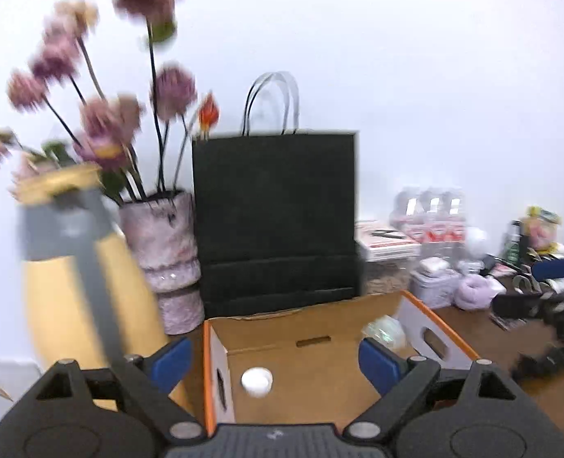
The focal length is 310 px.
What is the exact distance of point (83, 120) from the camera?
0.943 feet

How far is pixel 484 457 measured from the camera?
0.124 ft

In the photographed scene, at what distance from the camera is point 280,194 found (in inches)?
18.01

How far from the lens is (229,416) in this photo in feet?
0.98

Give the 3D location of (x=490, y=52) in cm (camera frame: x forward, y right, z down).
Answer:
(53.4, 51.9, -47.2)

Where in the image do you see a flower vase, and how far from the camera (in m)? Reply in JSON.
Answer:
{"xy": [167, 252], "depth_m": 0.438}

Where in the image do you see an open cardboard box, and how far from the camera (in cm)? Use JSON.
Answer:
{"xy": [308, 330], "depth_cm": 45.2}

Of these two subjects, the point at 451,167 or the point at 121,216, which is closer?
the point at 121,216

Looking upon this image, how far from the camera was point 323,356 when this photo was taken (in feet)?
1.38

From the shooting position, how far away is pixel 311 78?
0.51 m

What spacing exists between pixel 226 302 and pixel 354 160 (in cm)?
30.7

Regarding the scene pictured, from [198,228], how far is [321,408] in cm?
31.2

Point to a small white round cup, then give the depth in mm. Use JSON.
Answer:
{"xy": [257, 381], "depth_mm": 365}

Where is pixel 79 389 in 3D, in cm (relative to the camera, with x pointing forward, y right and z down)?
(6.3, -5.8, 4.4)

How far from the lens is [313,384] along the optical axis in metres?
0.37

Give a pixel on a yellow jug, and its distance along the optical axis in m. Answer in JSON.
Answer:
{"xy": [83, 285], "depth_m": 0.158}

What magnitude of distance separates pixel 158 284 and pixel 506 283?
76.6 centimetres

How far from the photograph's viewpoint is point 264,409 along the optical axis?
32.9cm

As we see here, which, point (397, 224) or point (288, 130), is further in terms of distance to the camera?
point (397, 224)

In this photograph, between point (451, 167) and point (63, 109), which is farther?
point (451, 167)

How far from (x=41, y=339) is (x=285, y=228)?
1.204ft

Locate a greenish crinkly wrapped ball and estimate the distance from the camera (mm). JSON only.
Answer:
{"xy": [385, 331], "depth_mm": 407}
